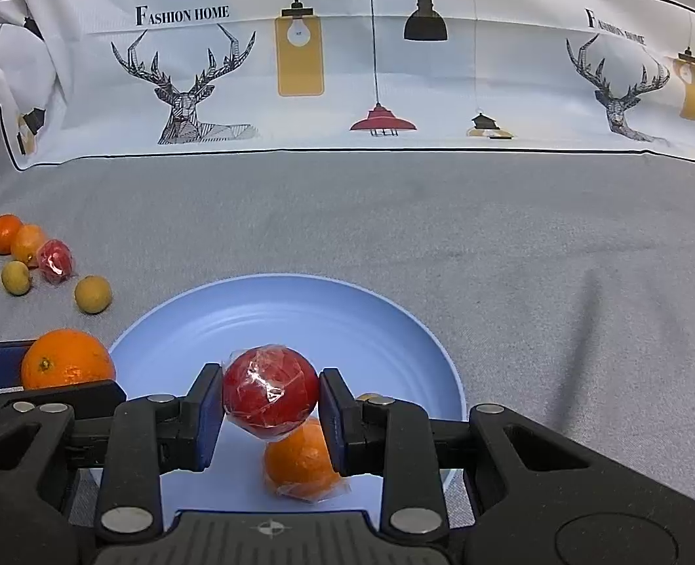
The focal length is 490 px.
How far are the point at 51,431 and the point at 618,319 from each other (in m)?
0.37

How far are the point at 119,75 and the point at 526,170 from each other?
527mm

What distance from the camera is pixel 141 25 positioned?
55.1cm

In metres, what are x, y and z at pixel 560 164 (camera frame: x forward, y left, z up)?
(0.533, -0.257, 0.135)

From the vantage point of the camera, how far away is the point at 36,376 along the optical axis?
0.15 metres

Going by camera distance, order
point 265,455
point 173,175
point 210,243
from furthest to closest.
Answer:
1. point 173,175
2. point 210,243
3. point 265,455

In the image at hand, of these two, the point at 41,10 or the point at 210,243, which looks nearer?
the point at 210,243

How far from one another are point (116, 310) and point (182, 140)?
30.5 centimetres

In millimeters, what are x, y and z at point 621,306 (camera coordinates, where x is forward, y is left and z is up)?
(343, -217, -20)

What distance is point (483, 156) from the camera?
537mm

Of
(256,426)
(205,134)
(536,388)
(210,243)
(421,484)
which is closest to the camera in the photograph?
(421,484)

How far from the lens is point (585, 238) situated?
0.41m

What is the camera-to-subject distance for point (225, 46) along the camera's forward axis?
584 millimetres

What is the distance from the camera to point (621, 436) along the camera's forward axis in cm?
25.1

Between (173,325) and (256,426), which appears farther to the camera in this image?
(173,325)

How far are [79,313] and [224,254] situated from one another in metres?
0.12

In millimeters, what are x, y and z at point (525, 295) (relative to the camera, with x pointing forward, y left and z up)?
(353, -134, -11)

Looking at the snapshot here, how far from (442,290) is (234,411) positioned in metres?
0.25

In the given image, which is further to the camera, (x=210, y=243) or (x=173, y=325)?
(x=210, y=243)

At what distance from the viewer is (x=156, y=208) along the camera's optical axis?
0.43m

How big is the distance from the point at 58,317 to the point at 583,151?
0.61 metres

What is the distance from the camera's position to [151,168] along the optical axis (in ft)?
1.64

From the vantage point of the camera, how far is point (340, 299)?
1.038ft
